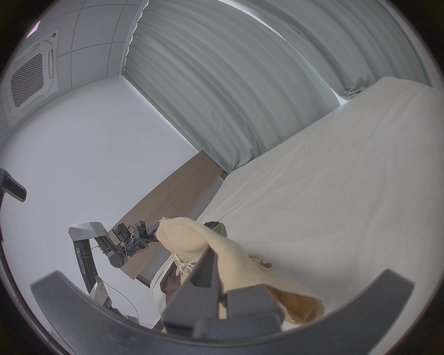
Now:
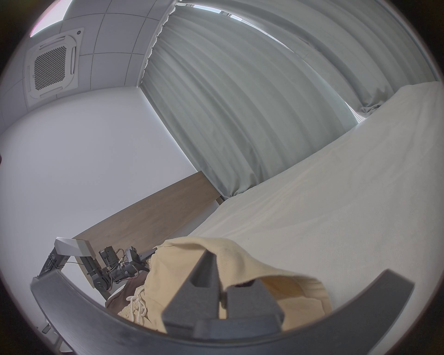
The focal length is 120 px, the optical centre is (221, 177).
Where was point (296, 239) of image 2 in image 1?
[300, 188]
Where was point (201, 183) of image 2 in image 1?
[205, 161]
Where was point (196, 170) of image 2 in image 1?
[197, 150]
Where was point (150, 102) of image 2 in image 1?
[138, 90]
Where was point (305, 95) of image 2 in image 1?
[296, 80]
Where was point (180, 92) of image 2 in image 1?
[172, 76]
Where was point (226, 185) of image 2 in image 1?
[228, 160]
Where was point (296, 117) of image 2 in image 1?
[287, 99]
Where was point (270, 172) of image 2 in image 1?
[266, 146]
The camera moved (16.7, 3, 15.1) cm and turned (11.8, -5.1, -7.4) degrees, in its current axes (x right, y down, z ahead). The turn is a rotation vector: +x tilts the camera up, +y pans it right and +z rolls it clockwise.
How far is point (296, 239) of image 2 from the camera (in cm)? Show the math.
In image 1: (300, 188)
Lens distortion: too large to triangulate
Depth by eye ≈ 22.4 cm
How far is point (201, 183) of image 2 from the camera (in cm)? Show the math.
In image 1: (205, 161)
Lens distortion: small
Without the rotation = (205, 161) rotated by (-11.8, 5.1, 7.4) degrees = (216, 185)
Shift in x = 216 − 201 = 15 px
Pixels from centre = 216 − 221 = -5 px
Depth = (focal length × move right − pixels from centre × move ahead) / shift = (120 × 16.7 − (-5) × 15.1) / 15 = (2004 − (-75.5)) / 15 = 2079.5 / 15 = 138.6 cm
